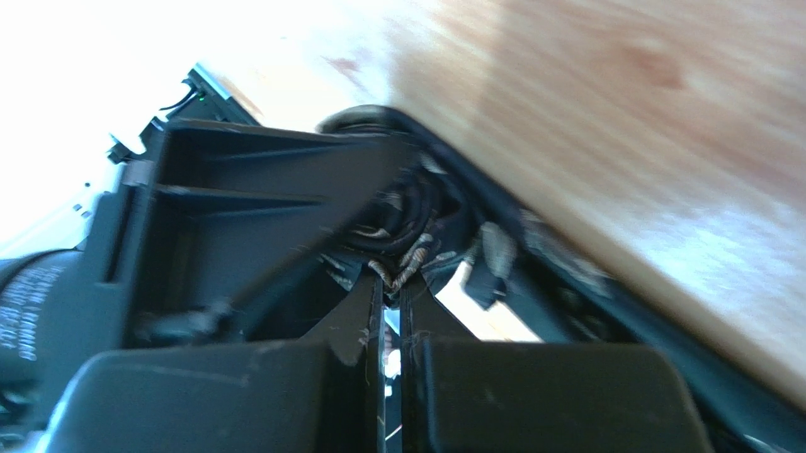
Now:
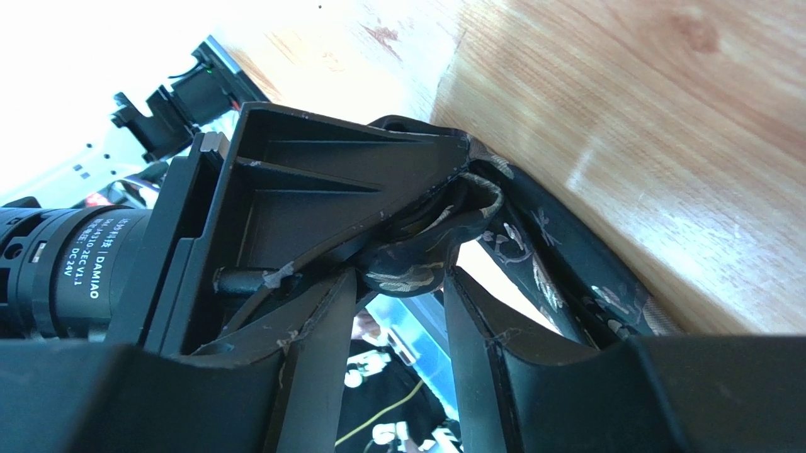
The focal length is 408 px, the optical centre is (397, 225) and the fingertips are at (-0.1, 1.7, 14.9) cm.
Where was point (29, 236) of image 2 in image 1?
out of view
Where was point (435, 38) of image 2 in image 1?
[390, 68]
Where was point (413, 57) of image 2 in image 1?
[373, 86]
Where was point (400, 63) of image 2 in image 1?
[362, 92]
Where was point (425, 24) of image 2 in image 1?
[381, 56]
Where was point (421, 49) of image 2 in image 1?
[379, 79]
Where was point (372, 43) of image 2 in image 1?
[336, 74]
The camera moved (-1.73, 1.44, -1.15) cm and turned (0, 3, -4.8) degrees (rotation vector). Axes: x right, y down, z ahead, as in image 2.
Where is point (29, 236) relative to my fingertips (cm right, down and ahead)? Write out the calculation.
Match in image 1: out of view, so can't triangulate
Estimated depth: about 13.9 cm
Right of the camera: about -12.7 cm
Down from the camera: about 0.4 cm
Offset = (right, down, depth) - fingertips = (-12.7, 0.4, 13.9) - (-0.1, 1.7, 14.9) = (-12.6, -1.3, -1.0) cm
Is that point where the fingertips would close? no
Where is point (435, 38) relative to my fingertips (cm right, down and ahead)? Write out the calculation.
Match in image 1: (390, 68)
Lens distortion: small
Without the rotation = (390, 68) rotated by (0, -3, 4.8) degrees = (382, 67)
Parallax in x = 382 - 435 = -53 px
Pixels from centre = 382 - 397 = -15 px
Depth = (focal length * move right - pixels from centre * move ahead) / parallax = (408 * (-1.73) - (-15) * (-1.15)) / (-53) = (-705.84 - 17.25) / (-53) = -723.09 / (-53) = 13.6 cm
Right of the camera = (x - centre x) * depth / focal length = (435 - 397) * 13.6 / 408 = 1.3 cm
Down from the camera = (y - centre y) * depth / focal length = (38 - 225) * 13.6 / 408 = -6.2 cm
Offset = (right, down, depth) - fingertips = (1.3, -6.2, 13.6) - (-0.1, 1.7, 14.9) = (1.4, -7.9, -1.3) cm
Is that point where the fingertips would close? no
